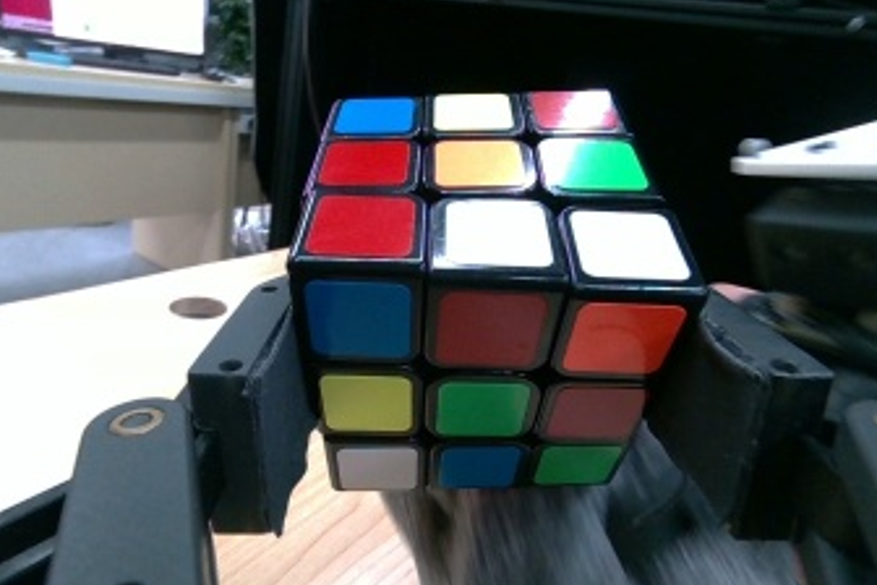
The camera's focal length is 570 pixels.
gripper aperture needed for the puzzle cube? 0.058 m
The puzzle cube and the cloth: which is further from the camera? the cloth
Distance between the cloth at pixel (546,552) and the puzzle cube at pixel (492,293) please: 0.082 m
